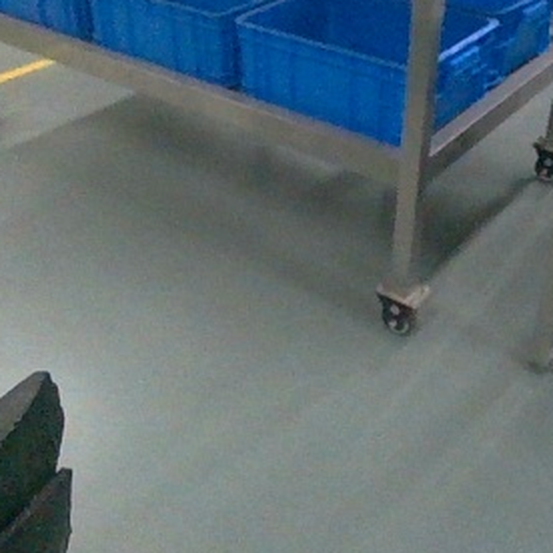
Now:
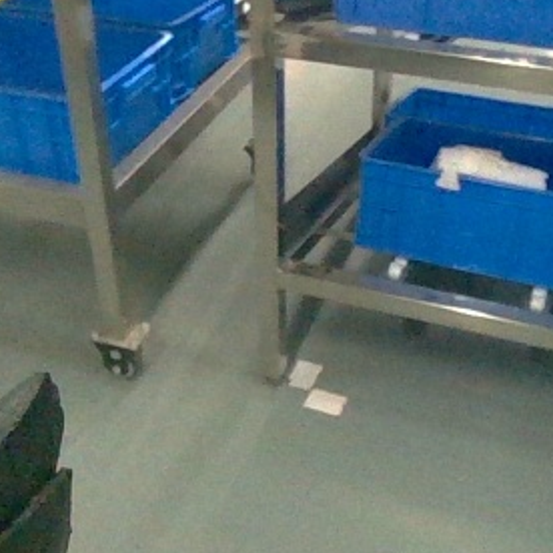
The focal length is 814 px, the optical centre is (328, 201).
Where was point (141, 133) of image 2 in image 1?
[455, 110]
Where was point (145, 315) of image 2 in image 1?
[423, 280]
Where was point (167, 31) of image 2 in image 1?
[494, 18]
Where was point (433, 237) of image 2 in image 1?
out of view
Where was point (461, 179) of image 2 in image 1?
out of view
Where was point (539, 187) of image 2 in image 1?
out of view
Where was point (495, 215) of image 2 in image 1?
out of view
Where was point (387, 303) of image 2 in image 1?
out of view
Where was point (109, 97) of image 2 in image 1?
[439, 70]
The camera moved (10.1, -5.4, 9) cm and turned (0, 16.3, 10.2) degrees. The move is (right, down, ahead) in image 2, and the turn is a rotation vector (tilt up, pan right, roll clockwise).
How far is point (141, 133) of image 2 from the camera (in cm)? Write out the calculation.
Match in image 1: (455, 110)
Lens distortion: small
Without the rotation = (455, 110) rotated by (0, -16.3, -10.2) degrees = (205, 110)
Disparity in x = 205 - 141 = 64 px
Pixels from centre = 205 - 328 = -123 px
Depth = (focal length * move right - pixels from centre * move ahead) / disparity = (814 * 10.1 - (-123) * 9) / 64 = (8221.4 - (-1107)) / 64 = 9328.4 / 64 = 145.8 cm
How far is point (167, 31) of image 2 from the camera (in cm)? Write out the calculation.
Match in image 1: (494, 18)
Lens distortion: small
Without the rotation = (494, 18) rotated by (0, -16.3, -10.2) degrees = (227, 14)
Disparity in x = 227 - 167 = 60 px
Pixels from centre = 227 - 328 = -101 px
Depth = (focal length * move right - pixels from centre * move ahead) / disparity = (814 * 10.1 - (-101) * 9) / 60 = (8221.4 - (-909)) / 60 = 9130.4 / 60 = 152.2 cm
